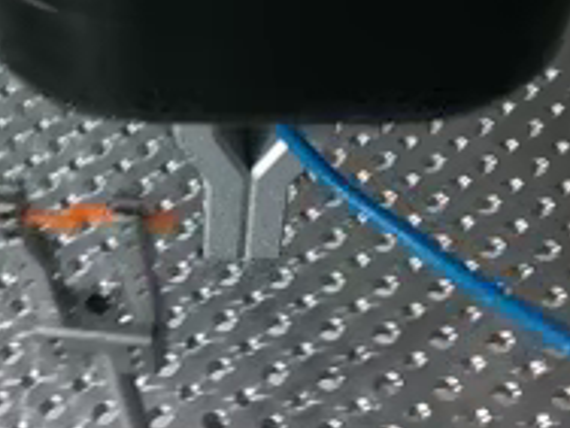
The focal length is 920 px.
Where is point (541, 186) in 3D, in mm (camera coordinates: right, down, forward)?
(102, -11, 385)

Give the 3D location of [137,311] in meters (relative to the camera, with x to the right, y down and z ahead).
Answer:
(-0.034, 0.022, 0.209)

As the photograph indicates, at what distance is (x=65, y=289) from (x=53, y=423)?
0.13 meters

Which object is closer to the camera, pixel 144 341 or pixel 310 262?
pixel 144 341

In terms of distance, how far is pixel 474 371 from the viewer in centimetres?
34.0

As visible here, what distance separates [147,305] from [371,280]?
0.544 feet

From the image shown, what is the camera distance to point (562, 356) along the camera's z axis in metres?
0.34

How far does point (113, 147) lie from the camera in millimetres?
395

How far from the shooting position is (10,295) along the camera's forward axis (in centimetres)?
35.4

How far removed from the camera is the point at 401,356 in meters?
0.34

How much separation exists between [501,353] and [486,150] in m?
0.09

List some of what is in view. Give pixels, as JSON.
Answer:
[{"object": "blue cable", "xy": [507, 305]}, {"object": "clip", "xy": [77, 217]}]

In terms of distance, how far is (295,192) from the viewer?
383 mm

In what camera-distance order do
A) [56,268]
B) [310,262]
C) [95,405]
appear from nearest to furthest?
[56,268] → [95,405] → [310,262]

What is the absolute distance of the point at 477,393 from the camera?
1.101ft

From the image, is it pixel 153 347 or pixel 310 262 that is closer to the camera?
pixel 153 347

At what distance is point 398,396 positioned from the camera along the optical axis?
335 mm

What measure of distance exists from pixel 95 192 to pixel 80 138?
31 millimetres
